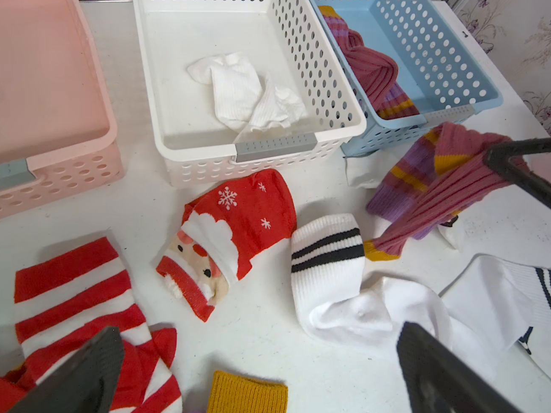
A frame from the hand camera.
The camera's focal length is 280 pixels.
### What's the range from the camera to the Santa-face sock at (x=241, y=218)? A rough figure will do.
Its depth is about 30 cm.

### Side offset from my fingertips to the Santa-face sock at (x=241, y=218)? A rough figure will do.
2 cm to the left.

